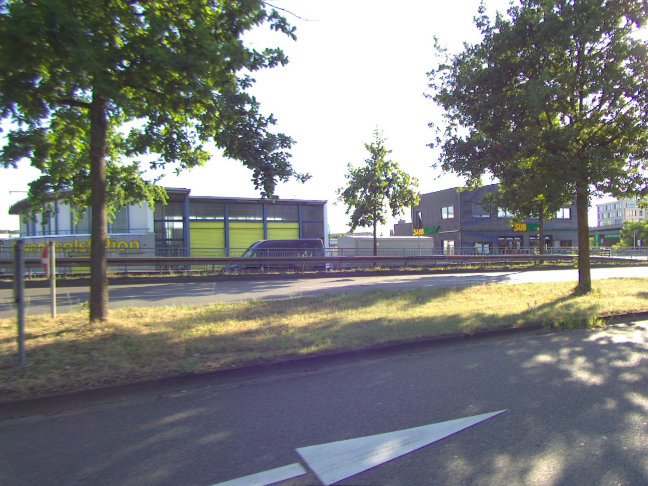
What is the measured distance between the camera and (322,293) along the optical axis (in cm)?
1028

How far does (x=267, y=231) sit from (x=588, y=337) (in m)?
28.7

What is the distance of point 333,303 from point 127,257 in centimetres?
932

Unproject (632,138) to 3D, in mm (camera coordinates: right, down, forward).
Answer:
(9731, -3159, 12242)

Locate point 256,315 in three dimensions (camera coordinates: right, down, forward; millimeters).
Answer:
(-1280, 1323, 7615)

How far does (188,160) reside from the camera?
766 cm

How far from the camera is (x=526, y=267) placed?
918 inches

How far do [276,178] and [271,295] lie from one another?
204 inches

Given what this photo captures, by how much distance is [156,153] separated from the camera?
7239 mm

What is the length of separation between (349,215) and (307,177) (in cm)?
1531

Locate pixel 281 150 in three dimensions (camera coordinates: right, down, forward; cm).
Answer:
(-68, -144, 648)

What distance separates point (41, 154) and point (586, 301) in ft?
33.7

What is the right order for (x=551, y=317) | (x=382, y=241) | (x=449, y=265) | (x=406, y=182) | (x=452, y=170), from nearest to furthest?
(x=551, y=317) < (x=452, y=170) < (x=406, y=182) < (x=449, y=265) < (x=382, y=241)

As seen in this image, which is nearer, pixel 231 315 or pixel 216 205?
pixel 231 315

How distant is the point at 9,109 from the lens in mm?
4795

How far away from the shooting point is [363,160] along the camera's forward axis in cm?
2076

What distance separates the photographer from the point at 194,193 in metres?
29.8

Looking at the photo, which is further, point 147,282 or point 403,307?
point 147,282

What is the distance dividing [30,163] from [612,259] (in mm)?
32784

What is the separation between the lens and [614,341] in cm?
607

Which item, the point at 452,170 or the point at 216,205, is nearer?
the point at 452,170

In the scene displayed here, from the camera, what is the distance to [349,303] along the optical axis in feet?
29.4

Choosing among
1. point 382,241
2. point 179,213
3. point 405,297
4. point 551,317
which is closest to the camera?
point 551,317
